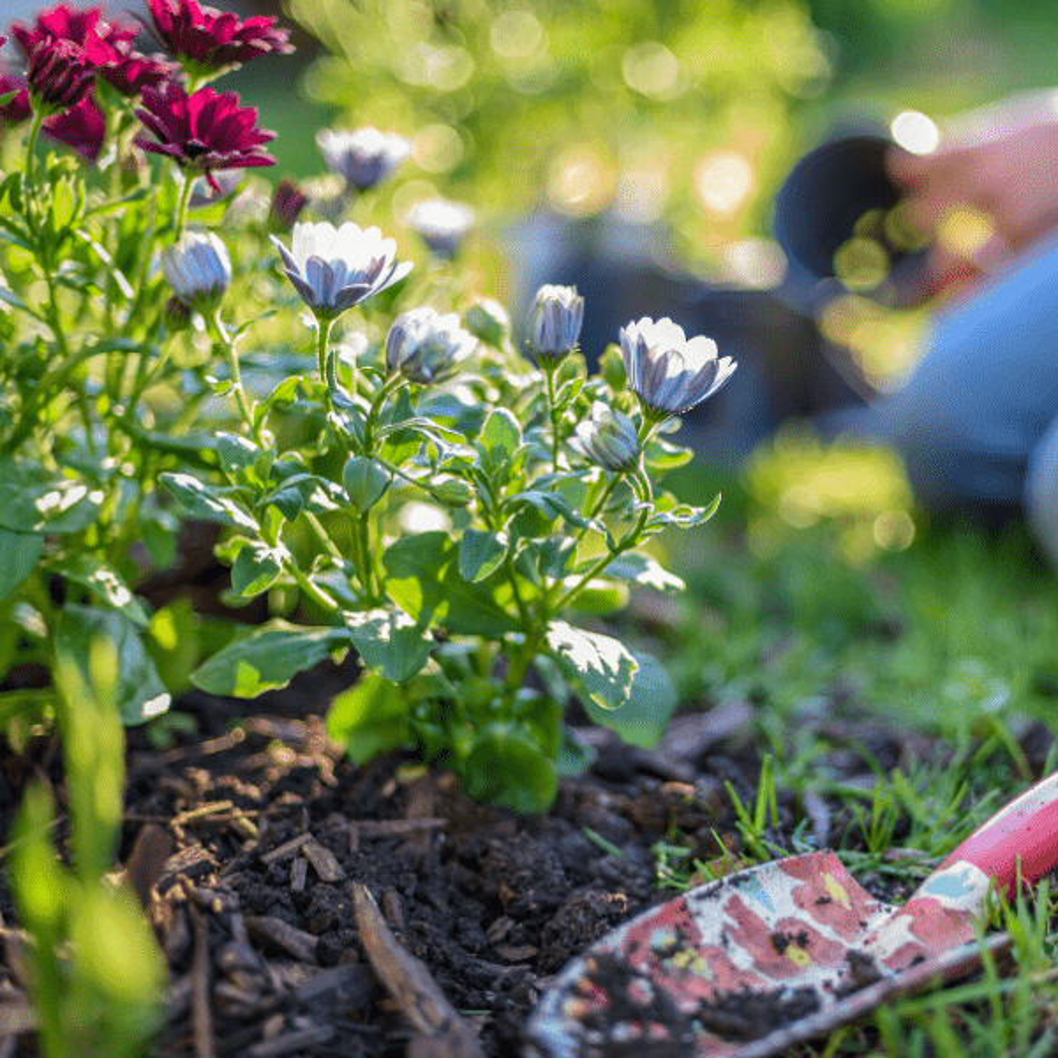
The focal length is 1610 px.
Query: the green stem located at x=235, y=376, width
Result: 0.003 metres
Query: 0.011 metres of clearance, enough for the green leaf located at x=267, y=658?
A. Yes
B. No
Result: B
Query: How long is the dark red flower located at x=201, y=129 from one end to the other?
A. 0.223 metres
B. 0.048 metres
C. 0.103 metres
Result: B
